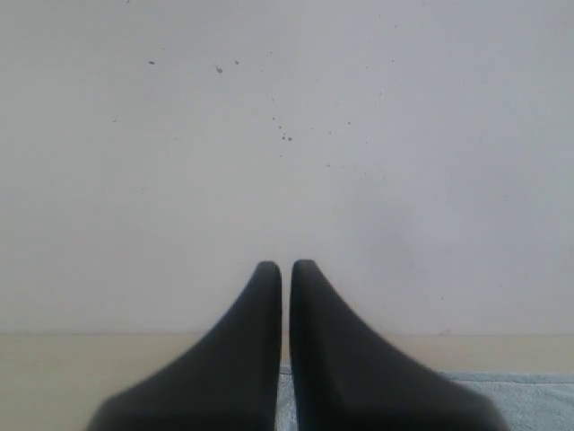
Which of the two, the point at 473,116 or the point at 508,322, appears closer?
the point at 473,116

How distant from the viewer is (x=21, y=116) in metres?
0.593

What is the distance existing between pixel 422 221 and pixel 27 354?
0.607 meters

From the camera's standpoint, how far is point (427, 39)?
0.609 meters

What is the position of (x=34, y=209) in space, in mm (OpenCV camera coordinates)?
(-351, 20, 625)

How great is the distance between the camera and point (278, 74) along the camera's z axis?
23.85 inches

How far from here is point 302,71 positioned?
1.994 ft

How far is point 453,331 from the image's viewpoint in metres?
0.729

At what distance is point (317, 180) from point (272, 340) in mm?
573

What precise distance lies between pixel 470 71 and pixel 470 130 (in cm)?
8.3

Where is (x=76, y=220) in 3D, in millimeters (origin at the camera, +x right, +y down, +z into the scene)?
(-297, 35, 633)

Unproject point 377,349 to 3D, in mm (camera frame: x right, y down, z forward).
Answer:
(15, 25, 73)

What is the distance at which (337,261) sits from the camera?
26.93 inches

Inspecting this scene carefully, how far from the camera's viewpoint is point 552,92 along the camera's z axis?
636 mm

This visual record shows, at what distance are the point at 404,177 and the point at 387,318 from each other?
232mm

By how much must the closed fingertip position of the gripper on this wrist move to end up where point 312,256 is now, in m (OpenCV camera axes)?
(0.040, 0.062, 0.559)

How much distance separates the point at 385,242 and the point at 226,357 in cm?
63.5

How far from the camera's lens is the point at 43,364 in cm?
61.1

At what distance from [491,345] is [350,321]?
739mm

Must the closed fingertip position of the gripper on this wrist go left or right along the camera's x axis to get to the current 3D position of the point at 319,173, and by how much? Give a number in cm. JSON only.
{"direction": "right", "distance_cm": 4.9}

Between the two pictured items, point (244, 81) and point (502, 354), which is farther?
point (502, 354)

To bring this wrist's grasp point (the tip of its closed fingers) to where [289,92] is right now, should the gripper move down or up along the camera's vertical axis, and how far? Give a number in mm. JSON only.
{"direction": "up", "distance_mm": 176}

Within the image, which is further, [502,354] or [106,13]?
[502,354]

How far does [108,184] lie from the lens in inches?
24.55

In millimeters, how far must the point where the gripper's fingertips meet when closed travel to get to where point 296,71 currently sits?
528
